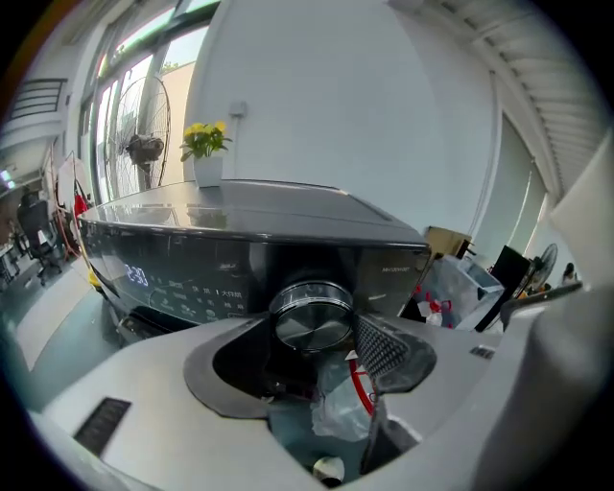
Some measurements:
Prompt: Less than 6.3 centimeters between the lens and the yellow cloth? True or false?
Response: I can't find the yellow cloth in this picture.

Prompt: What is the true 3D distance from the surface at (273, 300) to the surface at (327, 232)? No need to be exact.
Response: The distance is about 6 centimeters.

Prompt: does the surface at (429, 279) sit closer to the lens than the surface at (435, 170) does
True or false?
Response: false

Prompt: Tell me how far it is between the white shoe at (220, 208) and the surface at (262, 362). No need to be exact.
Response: I can't spot any white shoe.

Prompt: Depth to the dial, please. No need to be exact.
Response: I'd estimate 10 centimeters.

